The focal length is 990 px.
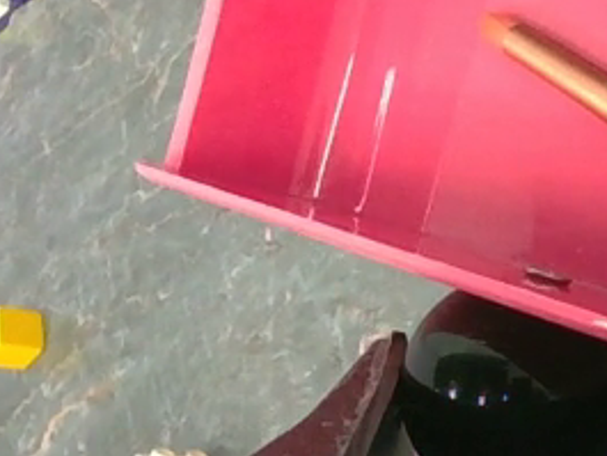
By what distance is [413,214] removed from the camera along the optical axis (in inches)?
7.51

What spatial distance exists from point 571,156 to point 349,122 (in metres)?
0.050

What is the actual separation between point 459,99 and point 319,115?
1.20 inches

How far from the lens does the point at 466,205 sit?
0.600ft

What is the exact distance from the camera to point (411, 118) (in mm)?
192

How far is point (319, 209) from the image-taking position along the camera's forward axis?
197 mm

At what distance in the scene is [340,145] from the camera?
0.661 ft

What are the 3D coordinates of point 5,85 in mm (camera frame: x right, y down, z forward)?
(-202, -99, 762)

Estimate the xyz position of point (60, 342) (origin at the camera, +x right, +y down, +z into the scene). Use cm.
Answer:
(-13.0, 6.4, 59.6)

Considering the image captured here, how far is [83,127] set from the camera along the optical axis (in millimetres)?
641

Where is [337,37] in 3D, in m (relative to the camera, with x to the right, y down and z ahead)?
(0.008, -0.038, 0.200)

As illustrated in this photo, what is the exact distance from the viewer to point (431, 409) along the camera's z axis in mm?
123

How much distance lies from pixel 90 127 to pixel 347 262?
0.278 meters

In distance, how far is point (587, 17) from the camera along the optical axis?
0.165 meters

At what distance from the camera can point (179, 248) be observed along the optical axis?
515 millimetres
